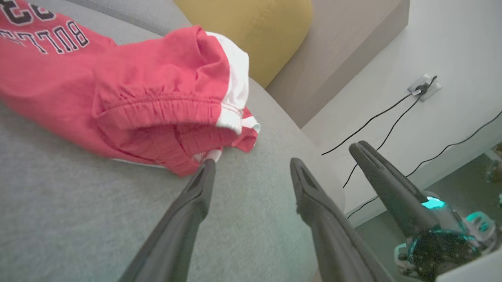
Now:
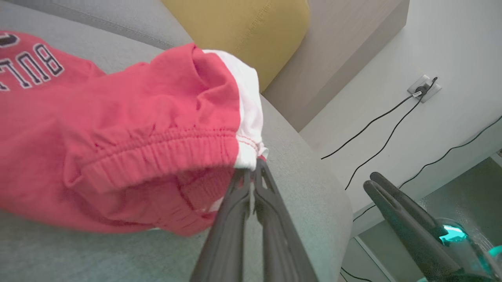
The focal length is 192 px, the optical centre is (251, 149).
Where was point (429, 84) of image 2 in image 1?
[428, 83]
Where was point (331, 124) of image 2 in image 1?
[332, 121]
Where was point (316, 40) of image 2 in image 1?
[318, 38]
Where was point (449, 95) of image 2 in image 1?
[448, 94]
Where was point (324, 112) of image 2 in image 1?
[326, 110]
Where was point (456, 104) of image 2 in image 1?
[455, 103]
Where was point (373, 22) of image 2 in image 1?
[374, 21]
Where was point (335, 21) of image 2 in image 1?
[337, 20]
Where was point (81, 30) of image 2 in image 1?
[101, 17]
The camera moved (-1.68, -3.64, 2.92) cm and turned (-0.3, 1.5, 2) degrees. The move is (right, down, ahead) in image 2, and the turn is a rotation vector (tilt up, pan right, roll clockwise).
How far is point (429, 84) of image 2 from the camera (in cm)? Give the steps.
In image 1: (428, 83)
Lens distortion: too large to triangulate
Depth by eye ≈ 68.7 cm
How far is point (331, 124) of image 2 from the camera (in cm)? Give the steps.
In image 1: (332, 121)
Lens distortion: small
Without the rotation = (332, 121) rotated by (0.3, -1.5, -2) degrees = (325, 118)
Shift in x = 325 - 331 = -6 px, too small to triangulate
Depth by eye ≈ 93.9 cm
